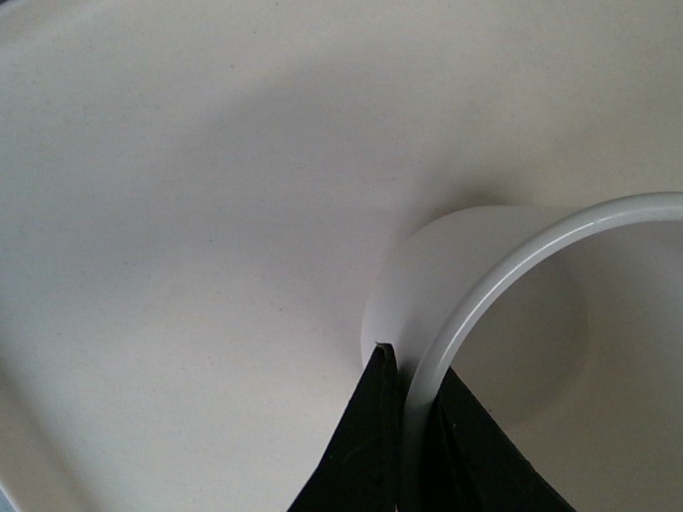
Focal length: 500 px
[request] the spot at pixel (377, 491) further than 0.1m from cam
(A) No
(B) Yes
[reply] A
